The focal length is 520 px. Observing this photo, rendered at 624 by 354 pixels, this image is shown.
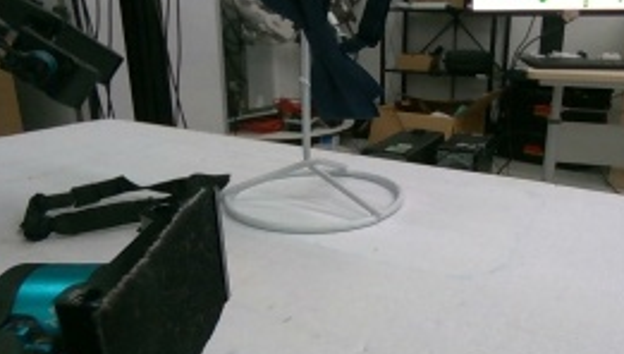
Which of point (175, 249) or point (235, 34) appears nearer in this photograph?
point (175, 249)

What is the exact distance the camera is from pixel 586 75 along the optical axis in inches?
50.36

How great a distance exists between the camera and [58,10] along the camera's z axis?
6.892 ft

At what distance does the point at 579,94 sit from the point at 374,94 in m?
2.527

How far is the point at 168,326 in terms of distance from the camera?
0.082 metres

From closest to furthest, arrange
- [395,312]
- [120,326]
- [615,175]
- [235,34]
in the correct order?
[120,326]
[395,312]
[615,175]
[235,34]

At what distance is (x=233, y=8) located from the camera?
115.13 inches

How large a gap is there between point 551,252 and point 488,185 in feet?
0.425

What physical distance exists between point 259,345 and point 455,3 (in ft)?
10.123

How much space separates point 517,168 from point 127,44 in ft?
6.479

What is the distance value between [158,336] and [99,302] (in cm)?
1.6

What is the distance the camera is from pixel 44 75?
10.63 inches

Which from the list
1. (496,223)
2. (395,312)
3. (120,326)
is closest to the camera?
(120,326)

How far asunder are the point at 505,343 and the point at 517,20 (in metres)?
3.153

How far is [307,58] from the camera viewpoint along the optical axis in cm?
38.6

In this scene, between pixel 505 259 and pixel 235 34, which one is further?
pixel 235 34

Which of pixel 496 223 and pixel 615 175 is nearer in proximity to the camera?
pixel 496 223

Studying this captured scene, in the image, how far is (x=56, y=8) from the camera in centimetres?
210.7

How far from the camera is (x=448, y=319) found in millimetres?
239

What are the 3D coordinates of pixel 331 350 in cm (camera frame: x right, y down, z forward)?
(0.9, 7.5, 22.2)

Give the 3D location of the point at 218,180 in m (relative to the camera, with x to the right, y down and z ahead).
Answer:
(-0.069, 0.003, 0.410)

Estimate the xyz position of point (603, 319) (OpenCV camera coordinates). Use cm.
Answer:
(13.8, 6.8, 22.9)

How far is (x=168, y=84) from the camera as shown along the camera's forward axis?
159.5 centimetres
